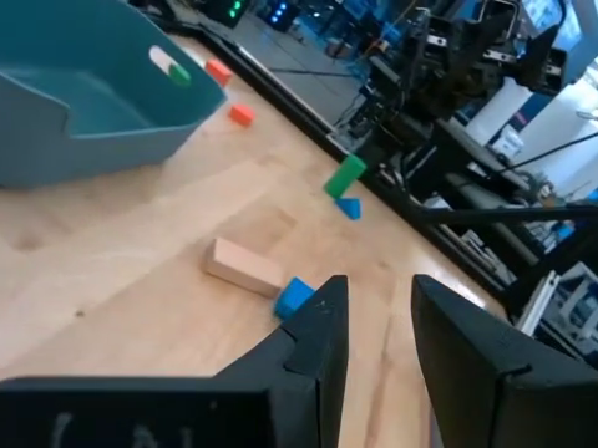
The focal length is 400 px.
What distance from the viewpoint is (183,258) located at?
0.997ft

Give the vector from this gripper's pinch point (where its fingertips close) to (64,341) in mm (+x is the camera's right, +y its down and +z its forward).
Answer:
(-137, 38, 102)

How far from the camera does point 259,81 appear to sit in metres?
0.716

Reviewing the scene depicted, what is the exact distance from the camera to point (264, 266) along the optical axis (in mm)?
331

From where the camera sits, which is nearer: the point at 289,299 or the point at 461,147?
the point at 289,299

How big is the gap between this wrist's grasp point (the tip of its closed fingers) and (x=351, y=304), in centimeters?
29.6

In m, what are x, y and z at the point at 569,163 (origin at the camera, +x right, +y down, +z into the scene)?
(2.334, -0.523, 3.252)

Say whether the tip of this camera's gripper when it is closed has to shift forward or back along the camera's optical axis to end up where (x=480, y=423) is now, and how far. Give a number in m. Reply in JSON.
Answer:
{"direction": "back", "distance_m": 0.046}

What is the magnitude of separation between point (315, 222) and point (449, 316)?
40.8cm

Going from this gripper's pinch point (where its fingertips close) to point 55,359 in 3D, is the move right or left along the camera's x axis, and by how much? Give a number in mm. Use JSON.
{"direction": "left", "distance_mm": 136}

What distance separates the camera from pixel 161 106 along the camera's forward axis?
394 mm

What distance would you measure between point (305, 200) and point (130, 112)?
0.215m

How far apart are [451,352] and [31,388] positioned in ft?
0.208

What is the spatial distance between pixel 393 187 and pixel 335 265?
0.328 meters

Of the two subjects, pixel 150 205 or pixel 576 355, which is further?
pixel 576 355

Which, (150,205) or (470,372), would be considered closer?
(470,372)

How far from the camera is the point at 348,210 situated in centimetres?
55.8

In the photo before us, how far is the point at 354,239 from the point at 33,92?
1.227 feet

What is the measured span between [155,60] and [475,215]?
21.03 inches

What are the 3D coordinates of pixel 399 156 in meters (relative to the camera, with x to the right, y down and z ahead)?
(0.178, -0.120, 0.703)

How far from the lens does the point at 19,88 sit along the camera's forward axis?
20.4 cm

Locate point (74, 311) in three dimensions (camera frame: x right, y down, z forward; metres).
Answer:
(-0.118, 0.047, 0.224)

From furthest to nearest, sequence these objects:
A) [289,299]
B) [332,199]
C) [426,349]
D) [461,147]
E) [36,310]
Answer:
1. [461,147]
2. [332,199]
3. [289,299]
4. [36,310]
5. [426,349]

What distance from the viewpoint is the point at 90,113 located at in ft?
1.201

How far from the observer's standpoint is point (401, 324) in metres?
0.426

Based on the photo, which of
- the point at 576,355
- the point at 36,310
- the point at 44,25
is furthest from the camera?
the point at 576,355

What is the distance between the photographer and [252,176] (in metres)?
0.471
